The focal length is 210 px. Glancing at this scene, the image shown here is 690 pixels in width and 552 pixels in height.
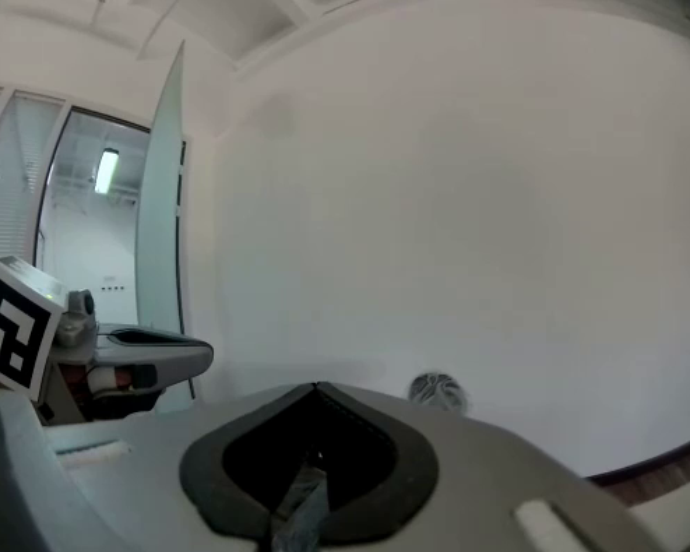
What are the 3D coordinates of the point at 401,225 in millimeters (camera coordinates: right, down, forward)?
(228, -201, 826)

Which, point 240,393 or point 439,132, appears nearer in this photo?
point 439,132

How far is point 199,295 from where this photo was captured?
1191 mm

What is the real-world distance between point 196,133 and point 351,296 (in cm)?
167.6

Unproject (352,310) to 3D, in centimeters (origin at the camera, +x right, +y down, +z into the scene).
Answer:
(3.5, 15.3, 91.4)

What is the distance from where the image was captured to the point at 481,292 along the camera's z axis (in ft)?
2.310

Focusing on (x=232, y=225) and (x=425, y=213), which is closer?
(x=425, y=213)

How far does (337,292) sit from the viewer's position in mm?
945

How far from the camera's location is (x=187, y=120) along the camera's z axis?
111.1 cm

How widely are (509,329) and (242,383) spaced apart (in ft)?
4.966

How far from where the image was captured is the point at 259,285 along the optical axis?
44.74 inches

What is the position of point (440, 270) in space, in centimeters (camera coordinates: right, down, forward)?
(36.0, -2.2, 76.5)

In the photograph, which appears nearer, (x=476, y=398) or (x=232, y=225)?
(x=476, y=398)

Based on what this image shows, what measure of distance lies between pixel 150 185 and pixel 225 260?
31.42 inches

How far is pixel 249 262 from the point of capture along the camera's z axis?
1167 millimetres

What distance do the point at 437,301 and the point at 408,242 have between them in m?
0.252

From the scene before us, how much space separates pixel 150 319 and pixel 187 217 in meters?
0.959

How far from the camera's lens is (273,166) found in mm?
1094

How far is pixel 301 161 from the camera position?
1.017 m

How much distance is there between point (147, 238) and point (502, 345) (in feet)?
4.234

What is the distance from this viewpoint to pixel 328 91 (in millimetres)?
953
